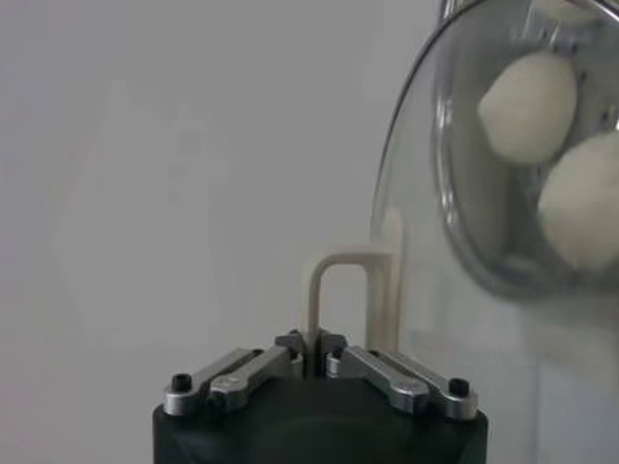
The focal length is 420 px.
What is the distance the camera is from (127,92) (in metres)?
0.56

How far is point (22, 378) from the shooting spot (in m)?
0.58

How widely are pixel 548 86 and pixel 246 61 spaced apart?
410 millimetres

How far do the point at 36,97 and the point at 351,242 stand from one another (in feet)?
1.54

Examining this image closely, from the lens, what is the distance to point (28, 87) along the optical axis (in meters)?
0.55

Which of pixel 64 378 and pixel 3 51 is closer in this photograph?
pixel 3 51

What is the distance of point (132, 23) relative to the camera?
21.59 inches

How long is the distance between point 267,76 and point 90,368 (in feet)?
1.60

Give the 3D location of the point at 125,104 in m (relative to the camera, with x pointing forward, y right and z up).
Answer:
(0.563, -0.251, 0.175)

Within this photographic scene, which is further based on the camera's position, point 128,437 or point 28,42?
point 128,437

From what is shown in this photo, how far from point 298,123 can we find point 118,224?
0.950 ft

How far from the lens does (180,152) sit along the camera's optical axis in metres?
0.59

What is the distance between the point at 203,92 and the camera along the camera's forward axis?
58.3cm

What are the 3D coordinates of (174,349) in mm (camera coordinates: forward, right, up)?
(589, -193, -167)

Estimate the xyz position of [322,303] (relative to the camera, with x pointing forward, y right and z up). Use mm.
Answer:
(584, 18, -99)

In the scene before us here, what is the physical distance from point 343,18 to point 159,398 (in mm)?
589

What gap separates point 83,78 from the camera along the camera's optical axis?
1.813ft

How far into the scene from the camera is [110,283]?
586 mm

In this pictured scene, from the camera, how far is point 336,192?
0.58 metres

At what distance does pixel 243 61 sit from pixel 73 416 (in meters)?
0.56
